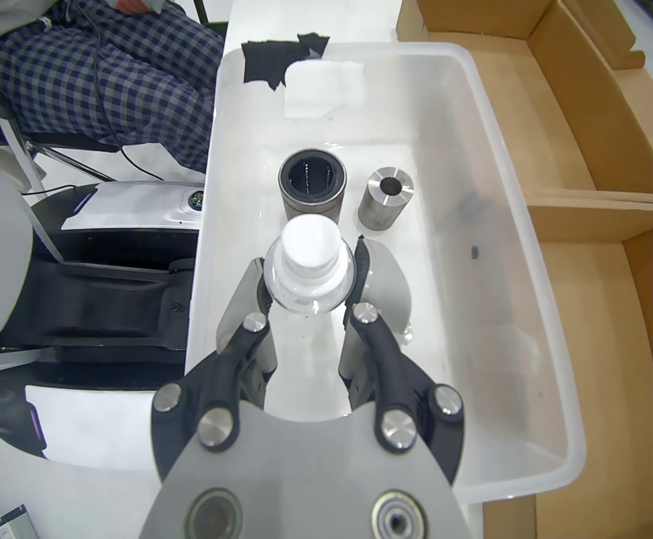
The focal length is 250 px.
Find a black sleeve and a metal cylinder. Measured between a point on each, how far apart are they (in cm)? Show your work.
Black sleeve: at (312, 184), depth ≈ 21.2 cm
Metal cylinder: at (385, 199), depth ≈ 19.7 cm
Offset across the image ≈ 6.2 cm
Depth offset = 21.2 - 19.7 = 1.5 cm
Distance = √(offset across the image² + depth offset²) = √(6.2² + 1.5²) = 6.4 cm
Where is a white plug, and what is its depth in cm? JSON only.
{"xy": [311, 250], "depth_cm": 8.6}
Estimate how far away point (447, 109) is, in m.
0.20
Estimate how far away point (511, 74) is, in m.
0.30
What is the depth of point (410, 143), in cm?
26.8
